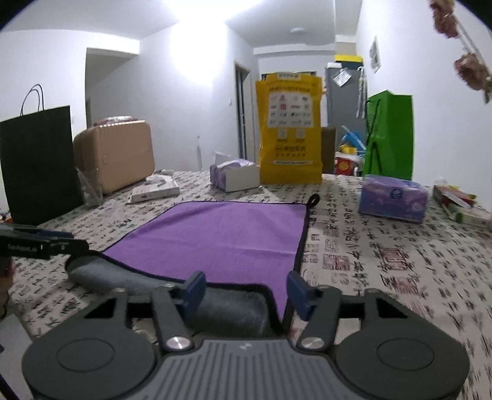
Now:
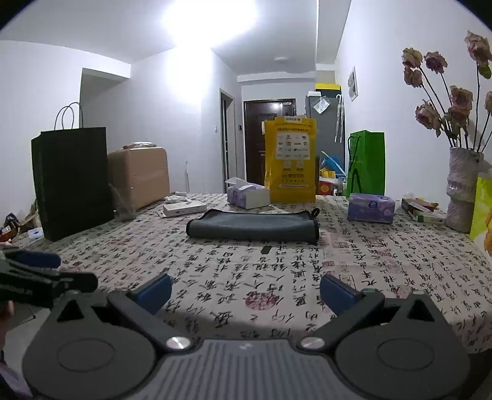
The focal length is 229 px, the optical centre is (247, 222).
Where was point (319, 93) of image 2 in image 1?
[339, 64]
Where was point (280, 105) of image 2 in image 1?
hidden
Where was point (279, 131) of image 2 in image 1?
[271, 91]
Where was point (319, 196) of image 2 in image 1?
[329, 176]
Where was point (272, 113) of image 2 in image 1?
hidden
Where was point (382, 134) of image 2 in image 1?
[409, 97]
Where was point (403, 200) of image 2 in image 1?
[435, 188]
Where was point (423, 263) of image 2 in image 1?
[465, 312]
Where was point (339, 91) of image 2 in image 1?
[361, 63]
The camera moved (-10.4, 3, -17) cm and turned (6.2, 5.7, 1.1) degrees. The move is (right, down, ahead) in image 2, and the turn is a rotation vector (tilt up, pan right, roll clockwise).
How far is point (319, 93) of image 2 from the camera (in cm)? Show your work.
Match in image 1: (339, 64)
Lens distortion: too large to triangulate
Depth: about 283.8 cm
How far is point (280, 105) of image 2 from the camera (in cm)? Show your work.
Match in image 1: hidden, so can't triangulate
Depth: about 447.9 cm
